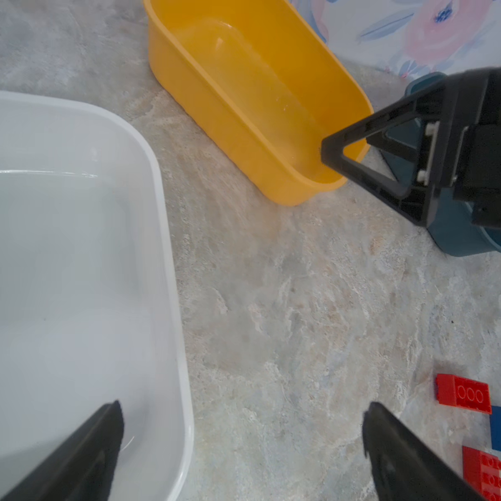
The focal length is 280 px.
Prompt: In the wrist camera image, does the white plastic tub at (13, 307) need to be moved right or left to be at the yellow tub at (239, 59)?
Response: right

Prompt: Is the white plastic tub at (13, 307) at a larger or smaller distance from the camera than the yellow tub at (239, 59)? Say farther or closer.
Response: closer

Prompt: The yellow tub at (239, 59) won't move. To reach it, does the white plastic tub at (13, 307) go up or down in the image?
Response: up

